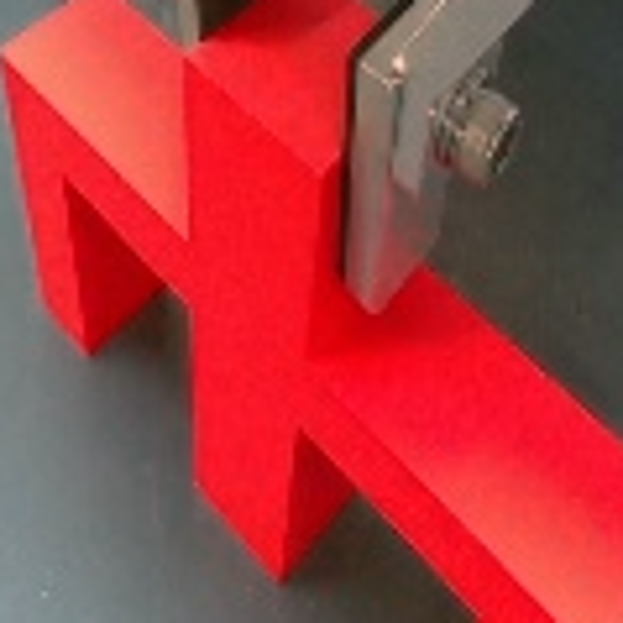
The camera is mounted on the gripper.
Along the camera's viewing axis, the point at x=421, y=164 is 11.9 cm out.
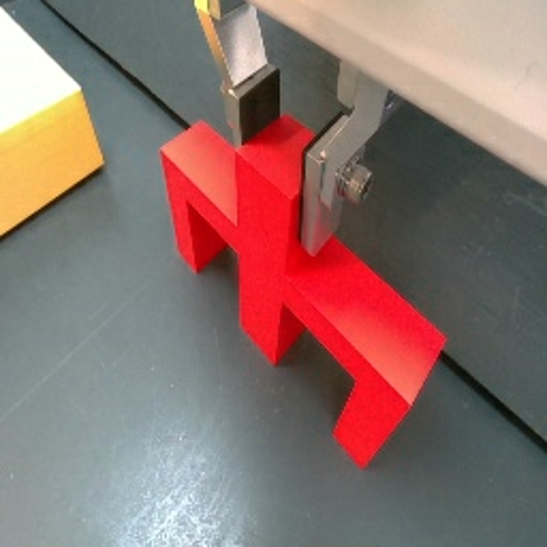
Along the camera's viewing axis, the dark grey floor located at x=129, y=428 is 17.8 cm out.
